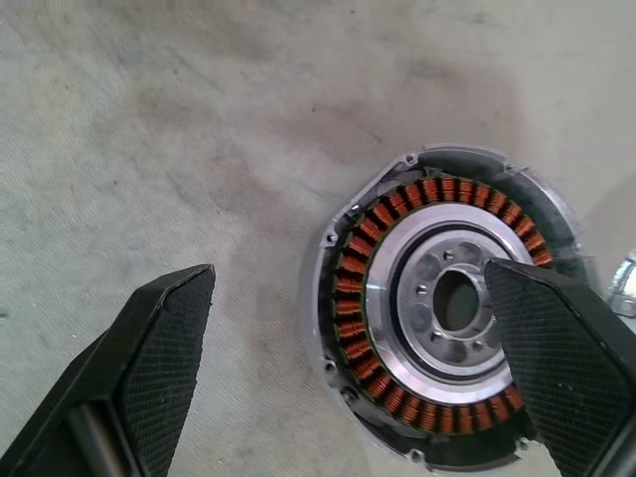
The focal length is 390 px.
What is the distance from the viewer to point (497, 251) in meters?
0.12

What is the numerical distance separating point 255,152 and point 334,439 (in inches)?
3.63

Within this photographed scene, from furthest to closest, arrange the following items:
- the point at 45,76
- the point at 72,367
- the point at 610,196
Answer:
the point at 610,196 → the point at 45,76 → the point at 72,367

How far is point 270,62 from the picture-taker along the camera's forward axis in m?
0.13

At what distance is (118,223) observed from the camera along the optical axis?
4.38 inches

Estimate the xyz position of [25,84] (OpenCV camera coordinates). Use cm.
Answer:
(-7.9, -4.2, 10.7)

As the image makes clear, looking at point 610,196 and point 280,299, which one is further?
point 610,196

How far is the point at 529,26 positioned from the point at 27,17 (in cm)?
18.2

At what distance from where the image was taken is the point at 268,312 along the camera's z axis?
119 mm

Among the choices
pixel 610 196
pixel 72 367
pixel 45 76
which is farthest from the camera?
pixel 610 196

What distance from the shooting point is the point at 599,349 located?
0.06 metres

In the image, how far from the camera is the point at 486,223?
0.370 feet

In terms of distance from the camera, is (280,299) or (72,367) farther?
(280,299)

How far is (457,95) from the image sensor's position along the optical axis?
0.491 feet

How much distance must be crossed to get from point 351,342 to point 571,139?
0.428 ft

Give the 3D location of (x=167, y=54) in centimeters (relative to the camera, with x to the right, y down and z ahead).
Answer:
(-4.5, -5.6, 12.0)

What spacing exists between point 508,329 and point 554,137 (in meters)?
0.11

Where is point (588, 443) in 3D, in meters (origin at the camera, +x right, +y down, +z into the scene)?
(0.046, 0.034, 0.064)

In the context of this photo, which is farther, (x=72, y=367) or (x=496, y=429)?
(x=496, y=429)

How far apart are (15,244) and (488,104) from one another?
16.5cm

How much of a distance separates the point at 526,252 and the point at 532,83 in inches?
3.36

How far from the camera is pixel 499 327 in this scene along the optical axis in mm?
92

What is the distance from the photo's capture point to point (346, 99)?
0.14 metres
